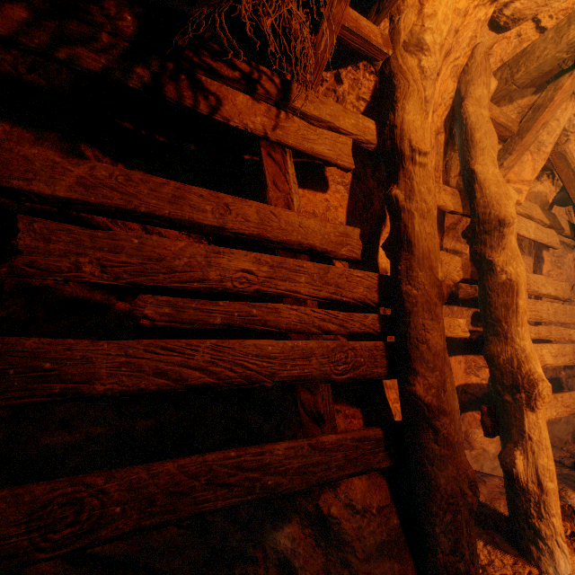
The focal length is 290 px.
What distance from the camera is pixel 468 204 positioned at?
2.92 m

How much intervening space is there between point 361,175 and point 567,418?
4925 mm

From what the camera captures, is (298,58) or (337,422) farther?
(298,58)

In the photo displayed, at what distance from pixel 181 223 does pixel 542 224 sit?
4.56 metres

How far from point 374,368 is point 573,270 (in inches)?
207

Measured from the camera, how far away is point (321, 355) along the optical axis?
5.66 ft

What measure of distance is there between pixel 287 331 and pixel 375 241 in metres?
1.39

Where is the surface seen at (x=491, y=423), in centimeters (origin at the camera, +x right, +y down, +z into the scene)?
(174, 116, 245)

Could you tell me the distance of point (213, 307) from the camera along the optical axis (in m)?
1.47

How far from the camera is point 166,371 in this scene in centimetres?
131

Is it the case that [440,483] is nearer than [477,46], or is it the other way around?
[440,483]

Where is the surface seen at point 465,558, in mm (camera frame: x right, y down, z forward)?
(995, 1512, 1604)

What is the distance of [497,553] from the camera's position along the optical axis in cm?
218

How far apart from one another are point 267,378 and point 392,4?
2.88 metres

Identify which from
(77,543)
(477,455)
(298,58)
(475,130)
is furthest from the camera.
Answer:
(477,455)

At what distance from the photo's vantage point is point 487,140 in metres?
2.75

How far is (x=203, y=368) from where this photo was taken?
1.39 metres

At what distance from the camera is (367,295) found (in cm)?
199

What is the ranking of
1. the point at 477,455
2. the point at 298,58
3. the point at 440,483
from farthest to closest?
1. the point at 477,455
2. the point at 298,58
3. the point at 440,483

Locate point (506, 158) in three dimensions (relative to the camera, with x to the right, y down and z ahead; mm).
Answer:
(2482, -1463, 3262)

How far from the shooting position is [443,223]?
126 inches

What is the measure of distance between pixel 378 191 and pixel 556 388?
442cm

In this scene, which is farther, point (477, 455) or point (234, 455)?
point (477, 455)
